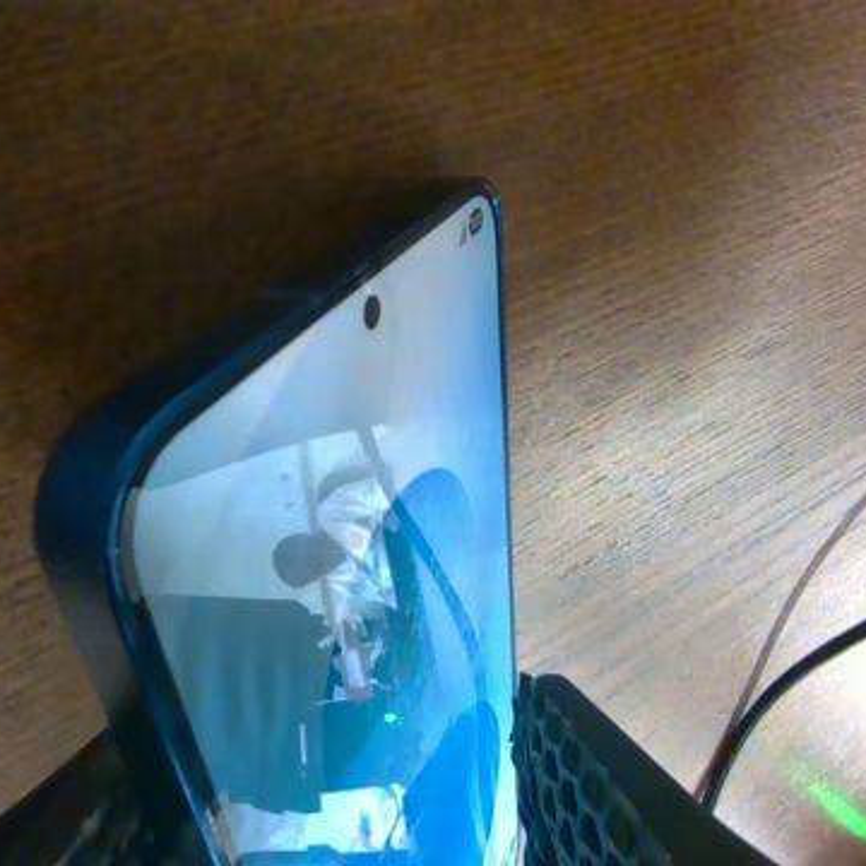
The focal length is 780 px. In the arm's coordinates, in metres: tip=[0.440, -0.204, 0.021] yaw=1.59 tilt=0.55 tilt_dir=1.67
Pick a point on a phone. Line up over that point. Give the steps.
Phone: pixel (275, 544)
Going straight down, the gripper lands at: (367, 698)
Gap right in the picture ~ -0.010 m
Gap up in the picture ~ 0.024 m
Picture right, in the arm's axes = (cos(yaw), sin(yaw)) = (cos(1.59), sin(1.59)) = (-0.019, 1.000)
Picture up, in the arm's axes = (-sin(yaw), cos(yaw)) = (-1.000, -0.019)
Move = gap right * picture right + gap up * picture up = -0.010 * (-0.019, 1.000) + 0.024 * (-1.000, -0.019) = (-0.024, -0.010) m
New position = tip + move = (0.440, -0.204) + (-0.024, -0.010) = (0.416, -0.214) m
Distance to move = sqrt((-0.024)**2 + (-0.010)**2) = 0.026 m
Lined up to begin with (within 0.02 m)? 0.026 >= 0.02, so no
